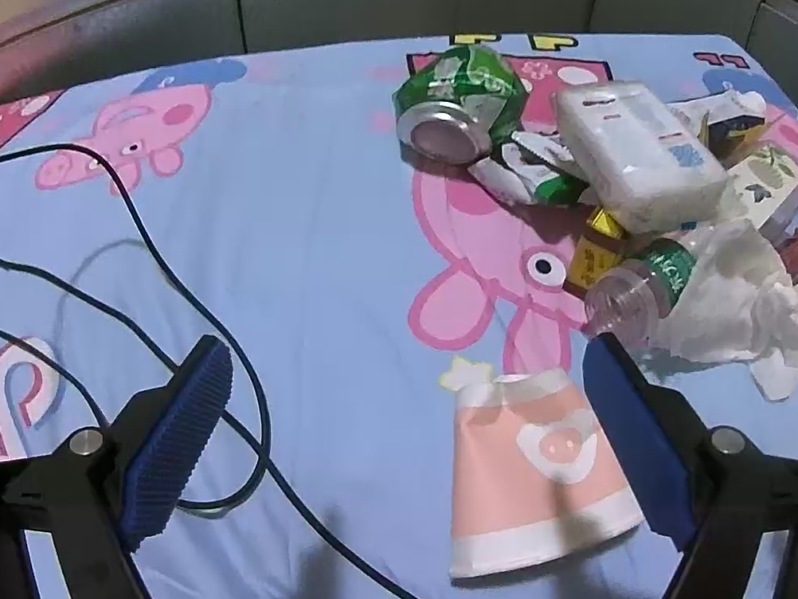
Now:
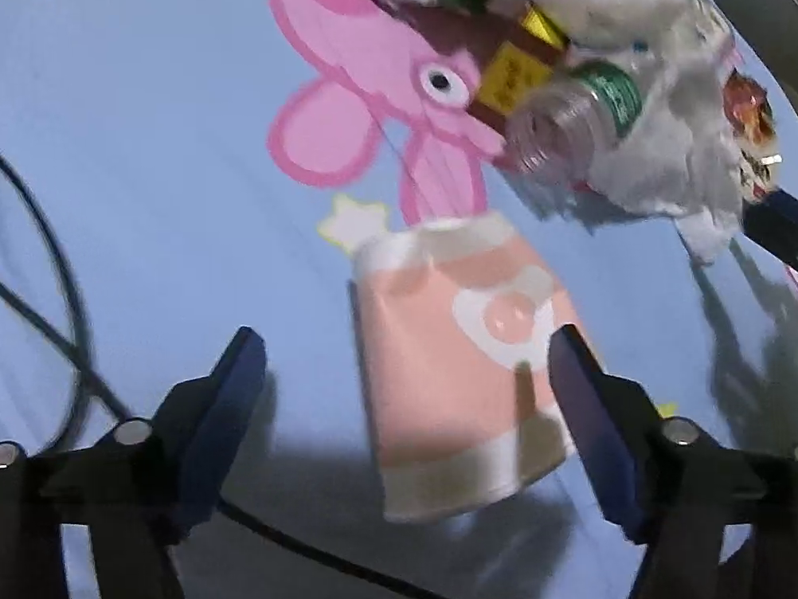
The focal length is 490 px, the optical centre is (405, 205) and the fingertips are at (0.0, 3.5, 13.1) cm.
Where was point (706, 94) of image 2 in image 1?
[753, 253]
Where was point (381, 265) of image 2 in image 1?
[465, 403]
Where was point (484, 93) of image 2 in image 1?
[573, 276]
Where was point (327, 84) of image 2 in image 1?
[455, 272]
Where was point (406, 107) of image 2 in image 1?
[514, 290]
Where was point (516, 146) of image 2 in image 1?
[596, 317]
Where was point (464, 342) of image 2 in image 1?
[523, 460]
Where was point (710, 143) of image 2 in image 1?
[766, 293]
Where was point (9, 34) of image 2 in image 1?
[211, 220]
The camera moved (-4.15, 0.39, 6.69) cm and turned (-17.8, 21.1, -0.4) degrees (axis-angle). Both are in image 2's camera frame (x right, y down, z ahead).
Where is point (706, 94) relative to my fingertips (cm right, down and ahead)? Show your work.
Match in image 1: (753, 253)
Lens distortion: too large to triangulate
Depth ~ 19.0 cm
Right of the camera ~ 13.8 cm
Down from the camera ~ -5.1 cm
From the fingertips = (right, down, depth) - fingertips = (13.8, -5.1, 19.0) - (0.0, 3.5, 13.1) = (13.8, -8.6, 5.9) cm
Would closing now pinch that exact spot? no
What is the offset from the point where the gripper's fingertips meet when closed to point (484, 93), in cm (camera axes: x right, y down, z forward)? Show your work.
Match in image 1: (573, 276)
Lens distortion: too large to triangulate
Depth ~ 21.1 cm
Right of the camera = (x - centre x) * depth / focal length = (484 - 405) * 21.1 / 490 = 3.4 cm
Down from the camera = (y - centre y) * depth / focal length = (93 - 205) * 21.1 / 490 = -4.8 cm
From the fingertips = (right, down, depth) - fingertips = (3.4, -4.8, 21.1) - (0.0, 3.5, 13.1) = (3.4, -8.3, 8.0) cm
Would closing now pinch that exact spot? no
